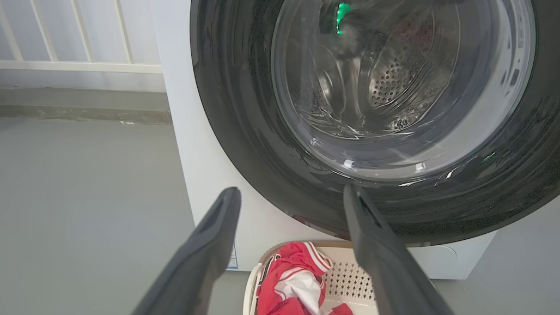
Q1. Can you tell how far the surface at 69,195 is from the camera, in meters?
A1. 0.817 m

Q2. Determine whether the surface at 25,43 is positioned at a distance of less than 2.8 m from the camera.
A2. yes

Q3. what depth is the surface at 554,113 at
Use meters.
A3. 0.296 m

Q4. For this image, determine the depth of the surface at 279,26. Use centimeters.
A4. 32.7 cm

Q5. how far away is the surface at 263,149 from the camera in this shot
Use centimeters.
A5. 39.0 cm

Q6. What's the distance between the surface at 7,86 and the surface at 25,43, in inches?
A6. 13.6 in

